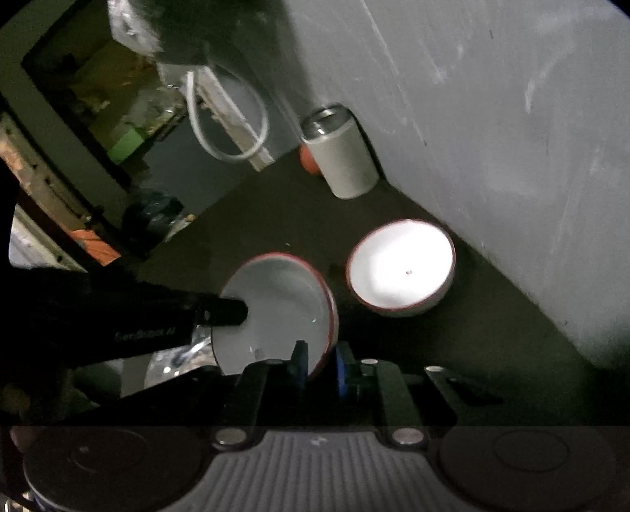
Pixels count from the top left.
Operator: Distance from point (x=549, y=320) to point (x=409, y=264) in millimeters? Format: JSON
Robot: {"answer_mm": 127}
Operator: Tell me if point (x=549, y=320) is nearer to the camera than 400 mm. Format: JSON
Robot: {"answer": true}
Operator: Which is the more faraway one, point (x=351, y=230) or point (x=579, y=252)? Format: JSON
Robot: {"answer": "point (x=351, y=230)"}
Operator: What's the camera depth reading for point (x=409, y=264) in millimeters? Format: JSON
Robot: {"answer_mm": 251}
